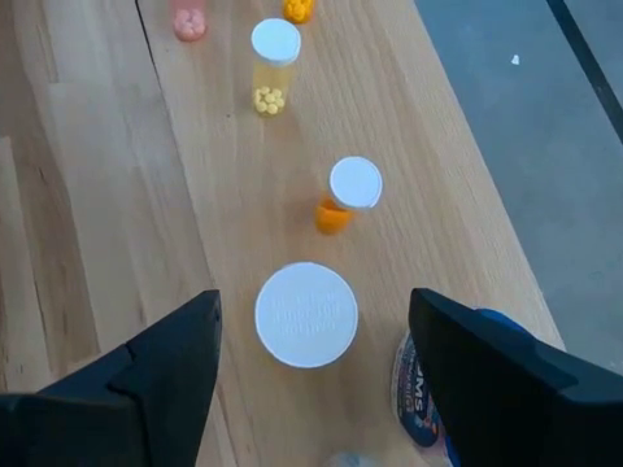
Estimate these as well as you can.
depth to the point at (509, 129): 152.5 cm.
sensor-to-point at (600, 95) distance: 163.7 cm.
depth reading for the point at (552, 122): 156.6 cm.
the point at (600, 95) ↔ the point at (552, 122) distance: 25.3 cm.
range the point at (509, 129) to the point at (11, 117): 152.6 cm.
